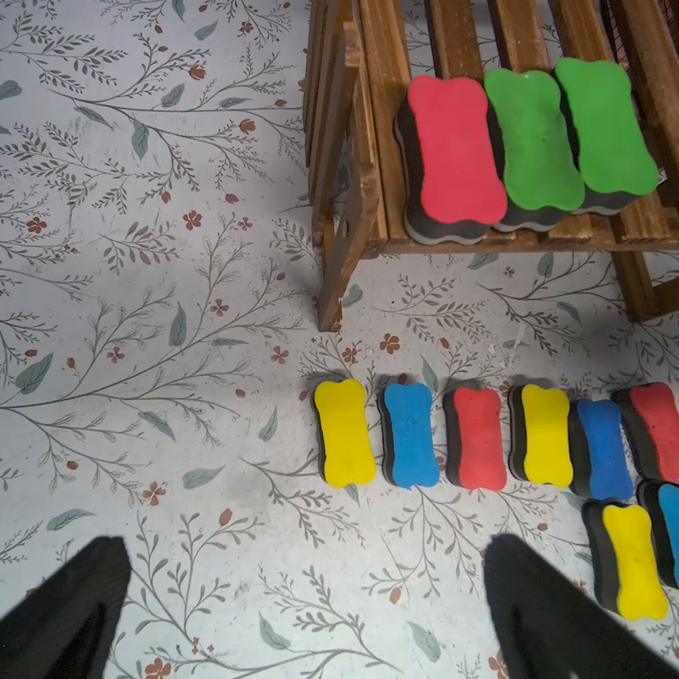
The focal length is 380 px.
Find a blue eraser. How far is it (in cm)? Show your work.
Location: (411, 468)
Opposite edges: (384, 436), (432, 434)
Size in pixels = sqrt((432 - 384)**2 + (436 - 434)**2) = 48 px
Physical size ~ 3.5 cm
Depth = focal length * physical size / size in pixels = 380 * 3.5 / 48 = 27.7 cm
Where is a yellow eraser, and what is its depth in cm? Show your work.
Location: (340, 399)
Opposite edges: (322, 436), (368, 430)
Size in pixels = sqrt((368 - 322)**2 + (436 - 430)**2) = 46 px
Physical size ~ 3.4 cm
Depth = focal length * physical size / size in pixels = 380 * 3.4 / 46 = 28.1 cm
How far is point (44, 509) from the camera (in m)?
0.268
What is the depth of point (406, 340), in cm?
32.0
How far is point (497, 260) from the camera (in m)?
0.346
